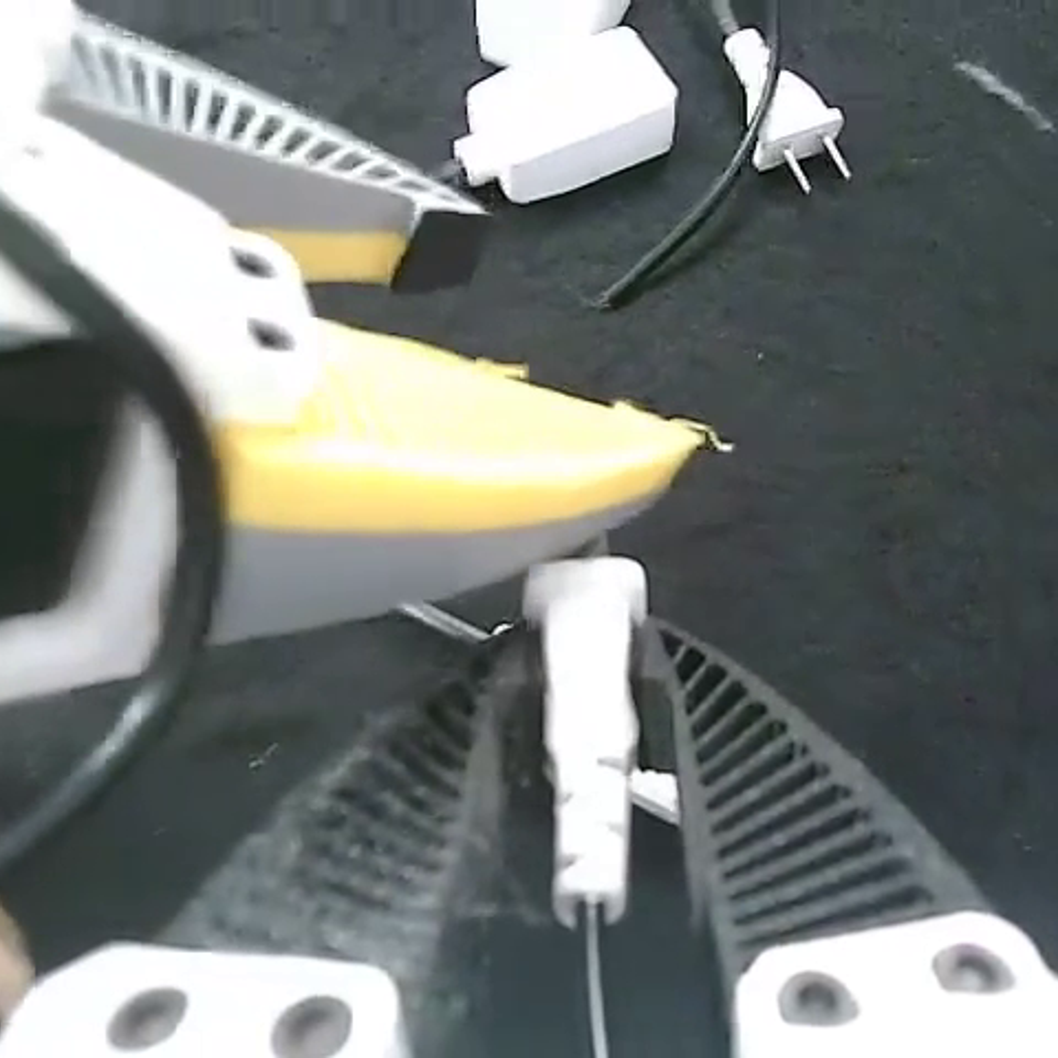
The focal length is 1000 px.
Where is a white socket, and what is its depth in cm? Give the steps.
Pixel: (585, 752)
Edge pixels: (585, 560), (585, 902)
Size in pixels = 902 − 560 = 342 px
Real size ≈ 4.0 cm
Depth = focal length × real size ÷ size in pixels = 1000 × 4.0 ÷ 342 = 11.7 cm
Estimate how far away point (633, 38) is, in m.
0.262
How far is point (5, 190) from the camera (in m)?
0.070
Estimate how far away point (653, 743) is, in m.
0.117
